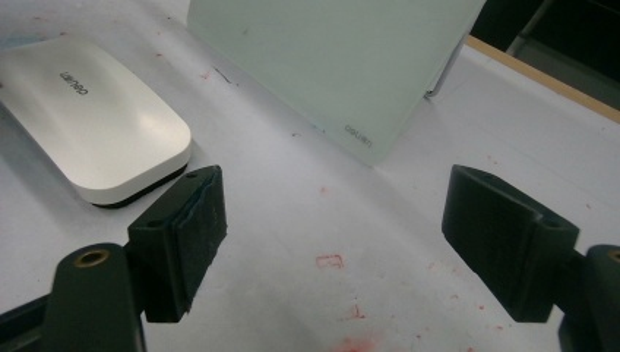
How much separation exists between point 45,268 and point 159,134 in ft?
0.258

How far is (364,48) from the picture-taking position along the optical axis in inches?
7.75

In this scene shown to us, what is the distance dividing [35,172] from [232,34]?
164 millimetres

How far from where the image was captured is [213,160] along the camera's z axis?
192 mm

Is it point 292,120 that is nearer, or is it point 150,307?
point 150,307

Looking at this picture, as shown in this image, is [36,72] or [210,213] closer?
[210,213]

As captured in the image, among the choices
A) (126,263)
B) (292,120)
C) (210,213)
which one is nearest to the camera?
(126,263)

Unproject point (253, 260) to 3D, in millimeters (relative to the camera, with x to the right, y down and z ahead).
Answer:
(-27, 42, 156)

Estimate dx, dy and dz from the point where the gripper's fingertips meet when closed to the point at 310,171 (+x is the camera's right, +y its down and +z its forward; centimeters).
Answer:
(-0.8, -1.0, 9.1)

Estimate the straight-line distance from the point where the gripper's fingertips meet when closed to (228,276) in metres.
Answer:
0.072

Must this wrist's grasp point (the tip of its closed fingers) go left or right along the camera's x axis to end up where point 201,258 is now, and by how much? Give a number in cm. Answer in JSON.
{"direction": "left", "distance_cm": 3.6}

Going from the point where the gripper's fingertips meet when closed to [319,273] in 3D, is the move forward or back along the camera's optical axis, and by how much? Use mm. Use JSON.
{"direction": "forward", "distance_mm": 47}

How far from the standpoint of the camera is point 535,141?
0.279 metres

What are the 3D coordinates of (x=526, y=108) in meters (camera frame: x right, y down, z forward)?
(0.214, -0.065, 0.312)

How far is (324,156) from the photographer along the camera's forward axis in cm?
21.4

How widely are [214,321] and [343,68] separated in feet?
0.536

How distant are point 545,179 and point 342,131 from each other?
168 millimetres

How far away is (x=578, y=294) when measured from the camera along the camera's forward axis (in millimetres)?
63

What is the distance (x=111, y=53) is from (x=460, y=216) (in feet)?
0.871

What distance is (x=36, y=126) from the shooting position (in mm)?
153

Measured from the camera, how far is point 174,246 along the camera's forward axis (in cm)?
6.5

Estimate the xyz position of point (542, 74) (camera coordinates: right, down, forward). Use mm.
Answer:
(282, -122, 381)

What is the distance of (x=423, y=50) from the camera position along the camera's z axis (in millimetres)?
178

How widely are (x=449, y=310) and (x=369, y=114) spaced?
12.1 centimetres

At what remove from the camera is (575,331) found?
6.1 centimetres

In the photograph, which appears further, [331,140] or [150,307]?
[331,140]

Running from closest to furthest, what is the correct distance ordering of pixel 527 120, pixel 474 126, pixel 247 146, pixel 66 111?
1. pixel 66 111
2. pixel 247 146
3. pixel 474 126
4. pixel 527 120
